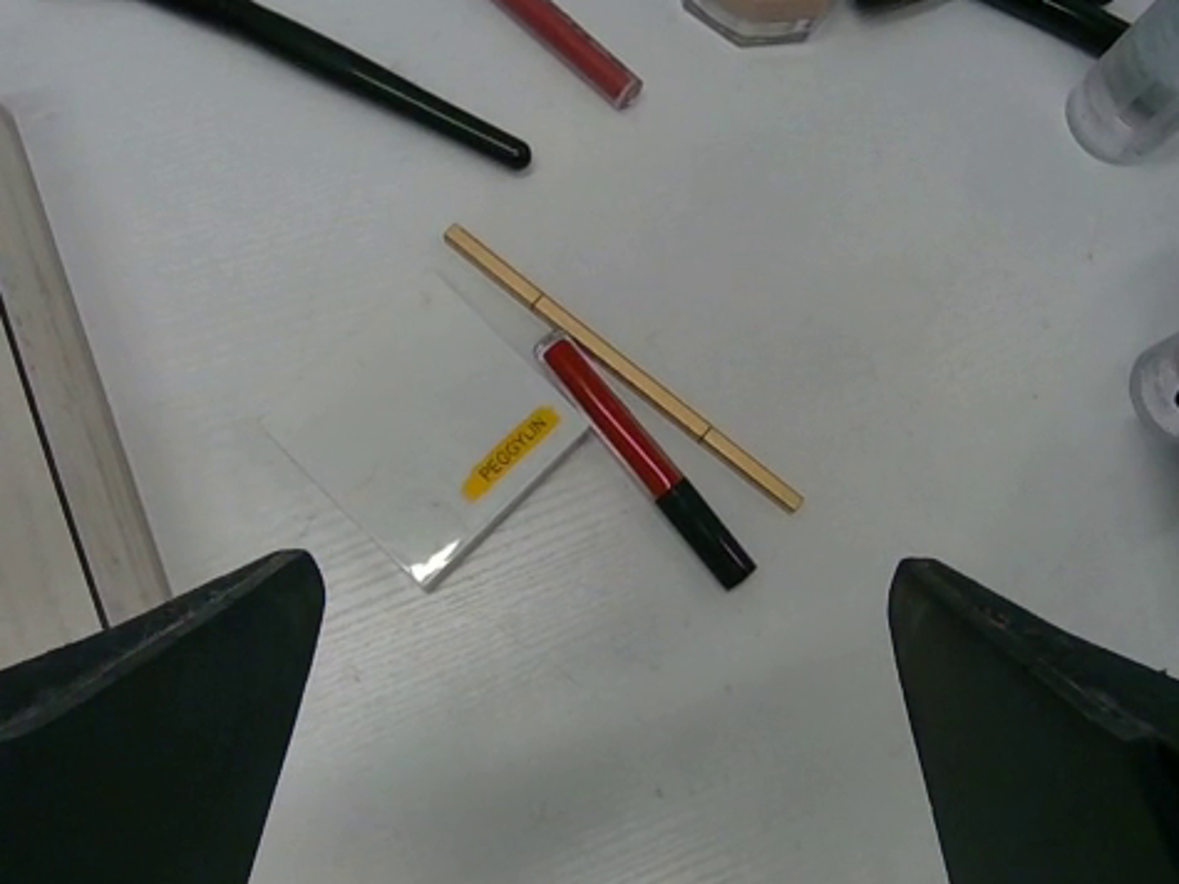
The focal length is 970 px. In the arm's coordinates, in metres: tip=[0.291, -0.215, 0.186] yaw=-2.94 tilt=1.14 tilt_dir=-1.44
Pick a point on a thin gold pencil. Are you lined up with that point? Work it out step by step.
Thin gold pencil: at (460, 239)
Spot straight below the gripper: (543, 649)
Offset right in the picture ≈ -0.033 m
Offset up in the picture ≈ 0.135 m
Picture right, in the arm's axes = (cos(yaw), sin(yaw)) = (cos(-2.94), sin(-2.94)) = (-0.980, -0.200)
Picture up, in the arm's axes = (-sin(yaw), cos(yaw)) = (0.200, -0.980)
Move = offset right × picture right + offset up × picture up = -0.033 × (-0.980, -0.200) + 0.135 × (0.200, -0.980) = (0.059, -0.126) m
Goal = tip + move = (0.291, -0.215) + (0.059, -0.126) = (0.350, -0.341) m
Distance to move = √(0.059² + (-0.126)²) = 0.139 m
Lined up (within 0.02 m)? 0.139 ≥ 0.02, so no
